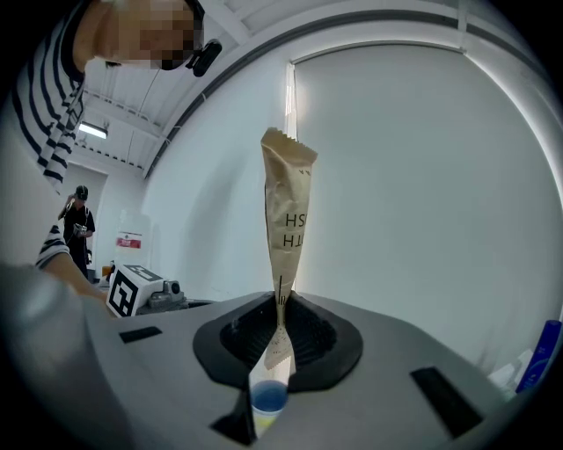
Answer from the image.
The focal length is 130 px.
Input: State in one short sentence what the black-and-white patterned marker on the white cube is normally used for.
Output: It is used to help a camera track position and orientation.
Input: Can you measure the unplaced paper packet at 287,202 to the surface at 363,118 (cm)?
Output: 55.8 cm.
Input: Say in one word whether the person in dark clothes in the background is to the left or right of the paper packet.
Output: Left
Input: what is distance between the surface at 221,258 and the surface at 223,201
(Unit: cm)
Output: 15.9 cm.
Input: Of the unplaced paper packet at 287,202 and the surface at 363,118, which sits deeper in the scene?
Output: The surface at 363,118.
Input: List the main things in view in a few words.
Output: Paper packet, black gripper, marker cube, two people, blue object
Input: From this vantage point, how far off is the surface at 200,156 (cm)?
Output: 55.2 cm.
